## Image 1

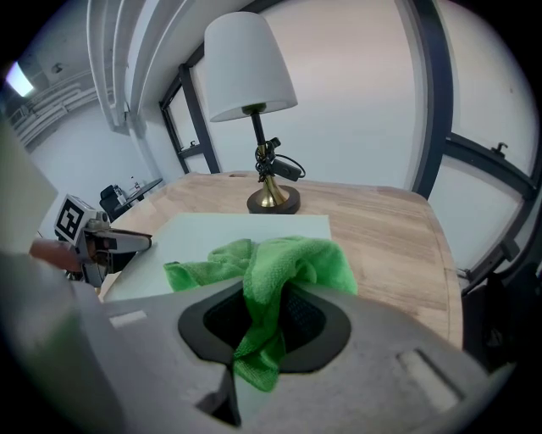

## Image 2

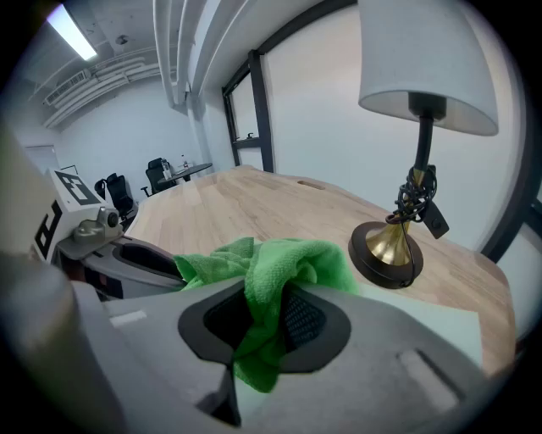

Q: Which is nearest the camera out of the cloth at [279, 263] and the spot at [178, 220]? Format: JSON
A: {"value": "cloth at [279, 263]"}
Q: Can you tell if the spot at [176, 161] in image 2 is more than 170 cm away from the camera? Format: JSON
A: {"value": true}
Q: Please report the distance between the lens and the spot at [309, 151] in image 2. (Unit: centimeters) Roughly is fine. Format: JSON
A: {"value_cm": 83}
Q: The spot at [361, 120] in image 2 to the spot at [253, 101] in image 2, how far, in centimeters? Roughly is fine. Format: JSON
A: {"value_cm": 116}
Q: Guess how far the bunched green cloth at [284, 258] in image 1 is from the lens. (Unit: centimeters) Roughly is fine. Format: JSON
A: {"value_cm": 8}
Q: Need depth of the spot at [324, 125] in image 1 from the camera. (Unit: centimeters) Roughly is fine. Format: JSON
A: {"value_cm": 54}
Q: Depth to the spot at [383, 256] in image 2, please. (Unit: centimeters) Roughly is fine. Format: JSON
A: {"value_cm": 14}
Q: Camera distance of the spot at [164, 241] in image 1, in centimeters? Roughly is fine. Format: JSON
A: {"value_cm": 19}
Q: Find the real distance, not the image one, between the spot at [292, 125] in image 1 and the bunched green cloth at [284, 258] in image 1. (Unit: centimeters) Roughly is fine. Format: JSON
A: {"value_cm": 79}
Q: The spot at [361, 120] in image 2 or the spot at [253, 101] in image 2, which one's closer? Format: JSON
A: {"value": "spot at [361, 120] in image 2"}
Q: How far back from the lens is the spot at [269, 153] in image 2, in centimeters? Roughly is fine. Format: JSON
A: {"value_cm": 118}
